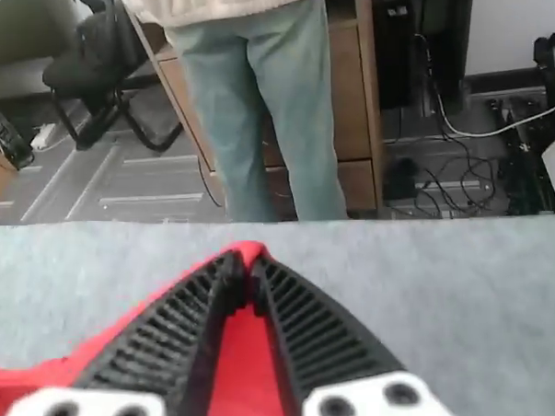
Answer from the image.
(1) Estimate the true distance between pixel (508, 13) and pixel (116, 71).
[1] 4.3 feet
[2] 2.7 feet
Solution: [1] 4.3 feet
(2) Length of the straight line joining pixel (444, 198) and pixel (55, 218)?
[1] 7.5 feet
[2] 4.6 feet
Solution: [2] 4.6 feet
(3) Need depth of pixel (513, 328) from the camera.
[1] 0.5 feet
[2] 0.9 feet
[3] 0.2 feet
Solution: [2] 0.9 feet
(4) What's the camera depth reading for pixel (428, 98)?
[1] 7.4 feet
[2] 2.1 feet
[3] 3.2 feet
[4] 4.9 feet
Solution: [4] 4.9 feet
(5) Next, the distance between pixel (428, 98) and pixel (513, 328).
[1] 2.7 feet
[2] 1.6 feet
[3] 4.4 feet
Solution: [3] 4.4 feet
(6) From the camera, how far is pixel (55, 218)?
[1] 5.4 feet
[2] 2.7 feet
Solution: [1] 5.4 feet
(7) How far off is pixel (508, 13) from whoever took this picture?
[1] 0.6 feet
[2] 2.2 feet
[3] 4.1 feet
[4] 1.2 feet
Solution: [3] 4.1 feet
